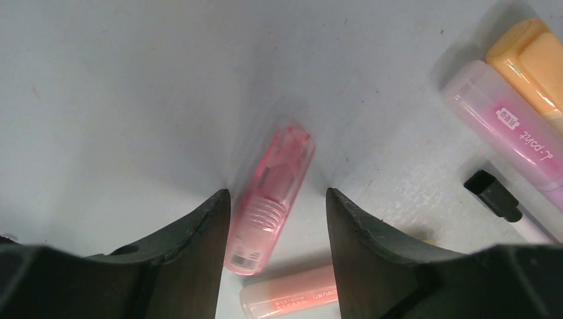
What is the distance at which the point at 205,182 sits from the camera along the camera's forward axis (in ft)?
0.487

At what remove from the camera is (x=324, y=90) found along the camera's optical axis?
0.439 ft

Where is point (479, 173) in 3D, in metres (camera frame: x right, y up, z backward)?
(0.106, -0.007, -0.152)

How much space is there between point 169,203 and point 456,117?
154 mm

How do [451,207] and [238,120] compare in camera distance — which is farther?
[451,207]

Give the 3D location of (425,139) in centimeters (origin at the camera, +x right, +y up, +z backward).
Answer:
(7.3, 1.1, -14.6)

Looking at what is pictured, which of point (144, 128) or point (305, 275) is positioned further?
point (305, 275)

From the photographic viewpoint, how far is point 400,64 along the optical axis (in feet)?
0.431

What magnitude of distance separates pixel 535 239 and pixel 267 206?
0.158 m

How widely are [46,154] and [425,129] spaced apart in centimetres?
18.9

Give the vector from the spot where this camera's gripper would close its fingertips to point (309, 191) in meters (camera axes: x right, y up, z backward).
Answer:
(0.016, 0.001, -0.004)

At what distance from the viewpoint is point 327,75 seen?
132 mm

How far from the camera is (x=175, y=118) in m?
0.136

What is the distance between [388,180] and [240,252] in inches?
3.41

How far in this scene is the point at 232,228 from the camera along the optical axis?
146mm

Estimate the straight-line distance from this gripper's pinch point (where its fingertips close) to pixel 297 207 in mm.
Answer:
14

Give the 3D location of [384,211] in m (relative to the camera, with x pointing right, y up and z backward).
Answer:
(0.057, -0.029, -0.160)

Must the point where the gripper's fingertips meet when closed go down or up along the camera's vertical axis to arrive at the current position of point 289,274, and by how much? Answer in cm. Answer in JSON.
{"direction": "down", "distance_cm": 5.2}

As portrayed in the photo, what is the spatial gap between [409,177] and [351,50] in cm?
7.4

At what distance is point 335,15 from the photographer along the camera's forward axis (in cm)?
12.3

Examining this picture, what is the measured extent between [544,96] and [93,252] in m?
0.240

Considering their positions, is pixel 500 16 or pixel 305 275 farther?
pixel 305 275

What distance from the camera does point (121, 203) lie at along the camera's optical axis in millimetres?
151

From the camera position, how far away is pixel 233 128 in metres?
0.139

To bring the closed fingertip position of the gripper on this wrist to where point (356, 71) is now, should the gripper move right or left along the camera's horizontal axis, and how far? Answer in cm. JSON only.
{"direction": "right", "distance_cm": 3.6}
